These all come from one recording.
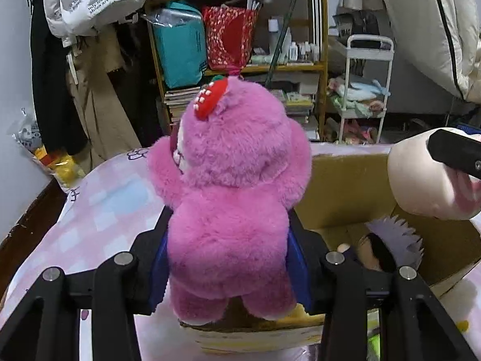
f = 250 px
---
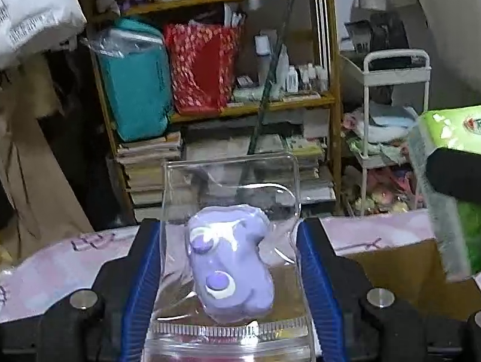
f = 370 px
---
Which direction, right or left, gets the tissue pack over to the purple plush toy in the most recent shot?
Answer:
left
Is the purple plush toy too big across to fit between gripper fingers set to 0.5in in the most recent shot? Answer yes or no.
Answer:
yes
